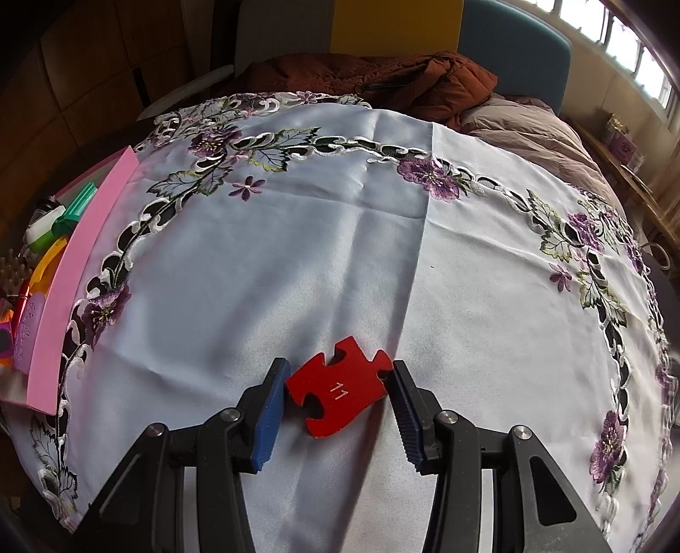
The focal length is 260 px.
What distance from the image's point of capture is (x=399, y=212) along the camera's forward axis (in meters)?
0.177

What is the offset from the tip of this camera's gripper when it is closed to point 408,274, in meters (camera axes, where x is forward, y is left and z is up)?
(0.023, -0.041, 0.050)

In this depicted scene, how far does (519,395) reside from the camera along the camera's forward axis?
0.387 ft

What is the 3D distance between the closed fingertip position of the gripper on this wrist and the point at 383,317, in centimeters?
3.6

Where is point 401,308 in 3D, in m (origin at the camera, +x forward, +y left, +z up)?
(0.142, -0.035, -0.006)

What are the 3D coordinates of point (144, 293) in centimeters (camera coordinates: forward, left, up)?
(13.6, 12.6, 0.3)

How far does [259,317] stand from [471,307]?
123 millimetres

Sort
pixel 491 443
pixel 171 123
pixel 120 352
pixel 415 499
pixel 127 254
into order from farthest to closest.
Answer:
1. pixel 171 123
2. pixel 127 254
3. pixel 120 352
4. pixel 415 499
5. pixel 491 443

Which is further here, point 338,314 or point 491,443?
point 338,314

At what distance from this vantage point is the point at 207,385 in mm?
114

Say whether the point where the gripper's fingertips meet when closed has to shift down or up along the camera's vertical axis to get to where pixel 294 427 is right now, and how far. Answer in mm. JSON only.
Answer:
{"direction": "down", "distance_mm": 23}

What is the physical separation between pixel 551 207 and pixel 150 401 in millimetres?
382

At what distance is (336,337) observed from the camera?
0.132 m

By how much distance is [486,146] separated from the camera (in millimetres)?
252

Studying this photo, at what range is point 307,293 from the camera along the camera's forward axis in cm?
14.3

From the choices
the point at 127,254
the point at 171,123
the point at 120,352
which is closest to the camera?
the point at 120,352

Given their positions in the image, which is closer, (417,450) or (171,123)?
(417,450)

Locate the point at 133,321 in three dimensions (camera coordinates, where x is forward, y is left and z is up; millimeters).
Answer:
(125, 128, -15)

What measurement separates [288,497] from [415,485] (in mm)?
59

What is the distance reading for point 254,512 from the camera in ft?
0.280

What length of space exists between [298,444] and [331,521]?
42 millimetres

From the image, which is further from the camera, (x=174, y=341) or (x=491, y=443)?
(x=174, y=341)

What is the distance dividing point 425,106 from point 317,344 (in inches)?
20.04

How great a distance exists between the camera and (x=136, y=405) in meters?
0.103

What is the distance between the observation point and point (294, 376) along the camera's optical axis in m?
0.111

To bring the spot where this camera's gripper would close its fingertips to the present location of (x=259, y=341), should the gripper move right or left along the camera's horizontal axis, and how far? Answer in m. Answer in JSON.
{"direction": "left", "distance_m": 0.042}

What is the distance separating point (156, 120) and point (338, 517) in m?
0.496
